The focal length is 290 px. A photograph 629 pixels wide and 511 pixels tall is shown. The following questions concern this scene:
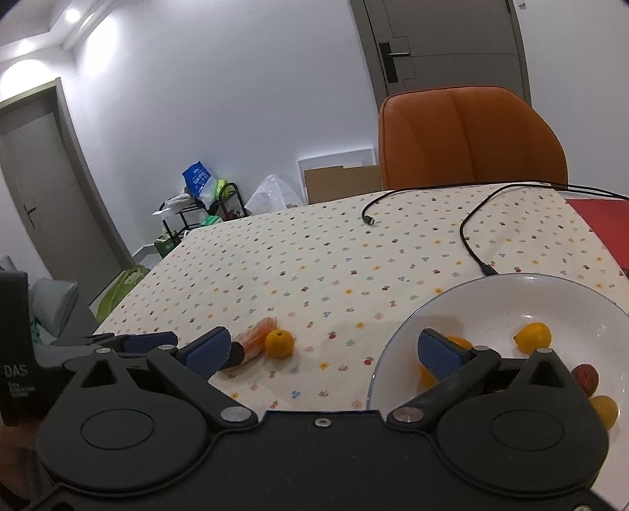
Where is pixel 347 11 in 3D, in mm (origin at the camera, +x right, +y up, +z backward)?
(128, 1298, -1118)

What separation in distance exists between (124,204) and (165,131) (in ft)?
3.057

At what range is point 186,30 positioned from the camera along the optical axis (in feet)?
4.195

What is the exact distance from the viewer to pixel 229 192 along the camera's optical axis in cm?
182.1

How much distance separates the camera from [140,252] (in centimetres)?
245.9

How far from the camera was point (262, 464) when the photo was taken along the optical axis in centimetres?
4.2

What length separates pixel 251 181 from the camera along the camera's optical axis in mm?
1829

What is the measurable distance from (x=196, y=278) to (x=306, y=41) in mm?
1482

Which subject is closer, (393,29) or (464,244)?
(464,244)

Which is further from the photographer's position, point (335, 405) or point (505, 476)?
point (335, 405)

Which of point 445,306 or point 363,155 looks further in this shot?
point 363,155

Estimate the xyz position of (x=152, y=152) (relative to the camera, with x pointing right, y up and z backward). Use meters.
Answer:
(-1.295, 0.817, -1.847)

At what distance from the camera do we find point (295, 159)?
1686 mm

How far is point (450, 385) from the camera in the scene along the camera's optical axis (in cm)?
6.7

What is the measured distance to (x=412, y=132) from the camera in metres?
0.505

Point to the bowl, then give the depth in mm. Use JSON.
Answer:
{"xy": [491, 291], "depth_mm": 198}

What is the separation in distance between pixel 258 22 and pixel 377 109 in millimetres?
866

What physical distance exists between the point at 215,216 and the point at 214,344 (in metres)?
1.720
